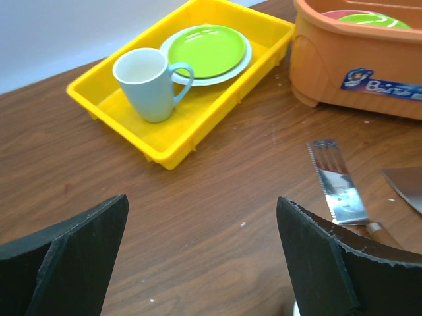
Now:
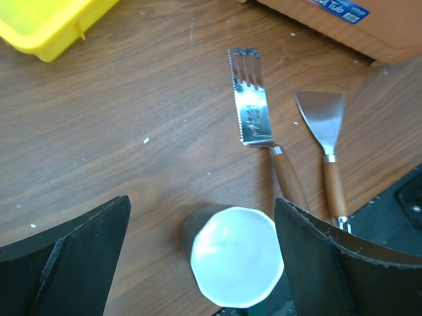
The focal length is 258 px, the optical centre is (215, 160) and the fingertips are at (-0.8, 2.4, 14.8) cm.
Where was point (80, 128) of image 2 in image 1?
[191, 216]
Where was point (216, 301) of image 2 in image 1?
out of view
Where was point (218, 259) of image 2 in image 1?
out of view
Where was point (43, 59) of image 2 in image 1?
[168, 168]
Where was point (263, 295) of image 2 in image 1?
out of view
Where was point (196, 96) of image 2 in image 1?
[284, 183]
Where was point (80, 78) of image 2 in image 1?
[191, 178]
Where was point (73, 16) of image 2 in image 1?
[190, 135]
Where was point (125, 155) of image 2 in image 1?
[226, 237]
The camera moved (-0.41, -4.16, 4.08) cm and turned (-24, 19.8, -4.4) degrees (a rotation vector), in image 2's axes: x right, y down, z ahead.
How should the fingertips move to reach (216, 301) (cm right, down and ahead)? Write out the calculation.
Same point in image 1: out of view, so can't triangulate
Depth ≈ 20.4 cm
Right of the camera ≈ 0.1 cm
Down from the camera ≈ 11.3 cm
Offset = (right, down, depth) - fingertips = (0.1, 11.3, 20.4) - (-0.8, 2.4, 14.8) = (0.9, 8.9, 5.6) cm
Would the fingertips close on that exact spot? no
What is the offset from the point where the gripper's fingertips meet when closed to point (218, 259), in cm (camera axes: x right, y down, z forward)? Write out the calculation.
Same point in image 1: out of view, so can't triangulate
Depth ≈ 29.2 cm
Right of the camera ≈ 0.4 cm
Down from the camera ≈ 11.4 cm
Offset = (right, down, depth) - fingertips = (0.4, 11.4, 29.2) - (-0.8, 2.4, 14.8) = (1.2, 9.0, 14.4) cm
Would the fingertips close on that exact spot? no
